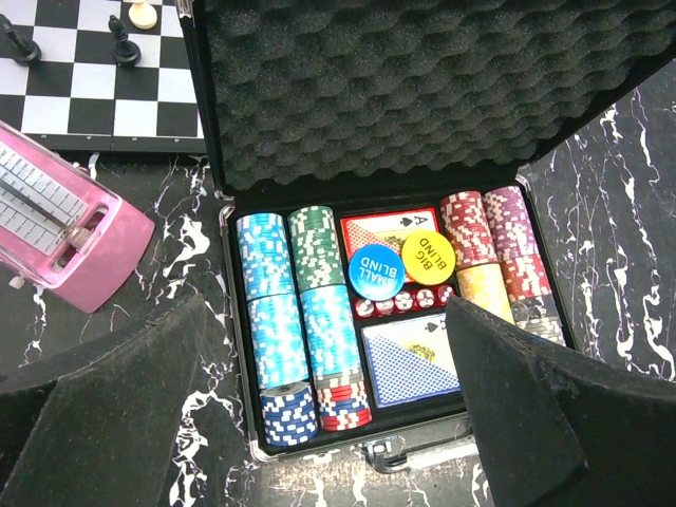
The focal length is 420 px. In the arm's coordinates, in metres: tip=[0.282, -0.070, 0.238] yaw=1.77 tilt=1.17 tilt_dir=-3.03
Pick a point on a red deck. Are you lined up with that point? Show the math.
Red deck: at (386, 225)
Spot straight below the gripper: (282, 346)
Error right in the image ≈ 0.090 m
Error up in the image ≈ 0.109 m
Image right, in the arm's axes = (cos(yaw), sin(yaw)) = (cos(1.77), sin(1.77)) = (-0.198, 0.980)
Image up, in the arm's axes = (-sin(yaw), cos(yaw)) = (-0.980, -0.198)
Move = error right * image right + error up * image up = 0.090 * (-0.198, 0.980) + 0.109 * (-0.980, -0.198) = (-0.125, 0.067) m
Goal = tip + move = (0.282, -0.070) + (-0.125, 0.067) = (0.157, -0.003) m
Distance to move = sqrt((-0.125)^2 + 0.067^2) = 0.142 m
Lined up (within 0.02 m)? 0.142 >= 0.02, so no
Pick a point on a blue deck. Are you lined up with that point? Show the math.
Blue deck: at (417, 359)
Spot straight below the gripper: (282, 346)
Error right in the image ≈ 0.114 m
Error up in the image ≈ -0.009 m
Image right, in the arm's axes = (cos(yaw), sin(yaw)) = (cos(1.77), sin(1.77)) = (-0.198, 0.980)
Image up, in the arm's axes = (-sin(yaw), cos(yaw)) = (-0.980, -0.198)
Move = error right * image right + error up * image up = 0.114 * (-0.198, 0.980) + (-0.009) * (-0.980, -0.198) = (-0.014, 0.114) m
Goal = tip + move = (0.282, -0.070) + (-0.014, 0.114) = (0.268, 0.044) m
Distance to move = sqrt((-0.014)^2 + 0.114^2) = 0.115 m
Lined up (within 0.02 m)? 0.115 >= 0.02, so no
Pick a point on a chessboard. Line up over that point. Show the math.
Chessboard: at (95, 85)
Spot straight below the gripper: (282, 346)
Error right in the image ≈ -0.174 m
Error up in the image ≈ 0.226 m
Image right, in the arm's axes = (cos(yaw), sin(yaw)) = (cos(1.77), sin(1.77)) = (-0.198, 0.980)
Image up, in the arm's axes = (-sin(yaw), cos(yaw)) = (-0.980, -0.198)
Move = error right * image right + error up * image up = -0.174 * (-0.198, 0.980) + 0.226 * (-0.980, -0.198) = (-0.187, -0.215) m
Goal = tip + move = (0.282, -0.070) + (-0.187, -0.215) = (0.095, -0.285) m
Distance to move = sqrt((-0.187)^2 + (-0.215)^2) = 0.285 m
Lined up before moving (within 0.02 m)? 0.285 >= 0.02, so no
